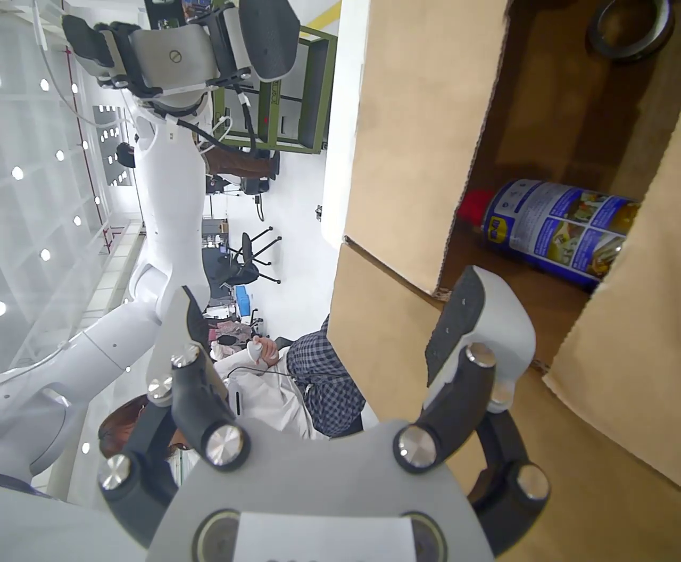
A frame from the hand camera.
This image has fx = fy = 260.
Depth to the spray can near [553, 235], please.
6.5 inches
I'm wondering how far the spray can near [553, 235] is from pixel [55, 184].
258.0 inches
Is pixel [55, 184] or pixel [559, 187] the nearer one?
pixel [559, 187]
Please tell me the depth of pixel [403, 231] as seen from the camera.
6.6 inches
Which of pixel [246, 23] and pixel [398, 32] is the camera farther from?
pixel [246, 23]
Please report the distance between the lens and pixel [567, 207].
6.3 inches
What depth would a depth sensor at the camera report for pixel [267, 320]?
149.7 inches
